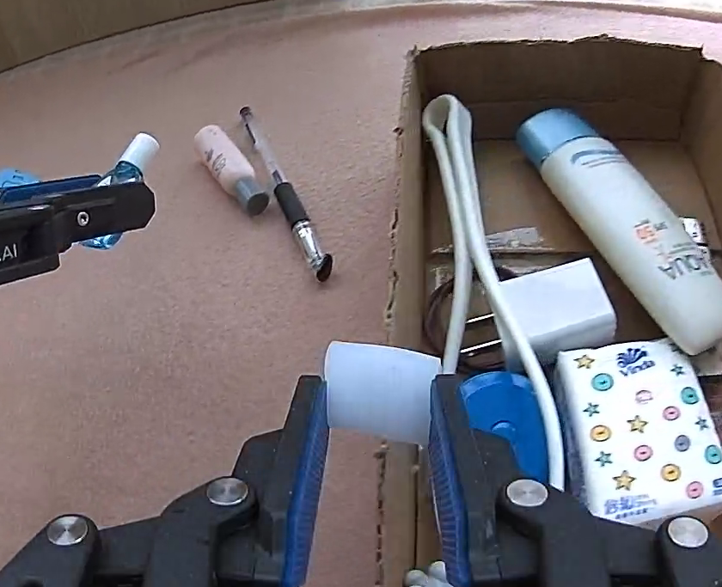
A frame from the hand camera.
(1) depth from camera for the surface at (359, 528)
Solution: 7.9 inches, roughly.
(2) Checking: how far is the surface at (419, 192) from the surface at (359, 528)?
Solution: They're about 5.8 inches apart.
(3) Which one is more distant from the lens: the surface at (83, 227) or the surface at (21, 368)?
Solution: That's the surface at (21, 368).
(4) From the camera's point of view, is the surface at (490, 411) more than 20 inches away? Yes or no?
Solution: no
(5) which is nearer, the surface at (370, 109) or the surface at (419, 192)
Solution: the surface at (419, 192)
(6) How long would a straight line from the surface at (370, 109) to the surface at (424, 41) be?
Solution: Close to 3.2 inches.
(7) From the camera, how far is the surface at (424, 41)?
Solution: The camera is 13.6 inches from the surface at (424, 41).
